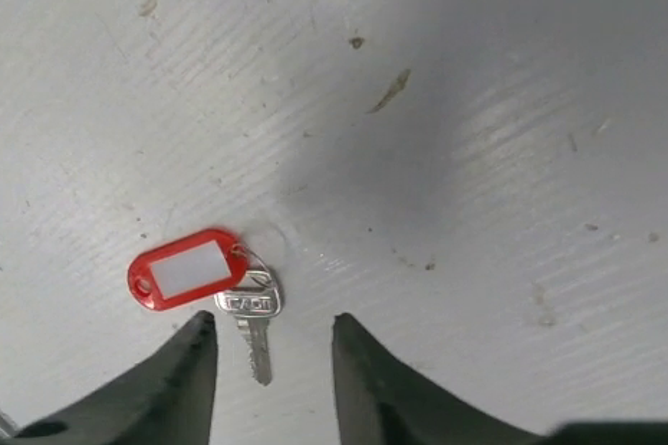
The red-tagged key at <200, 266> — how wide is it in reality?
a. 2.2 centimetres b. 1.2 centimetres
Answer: a
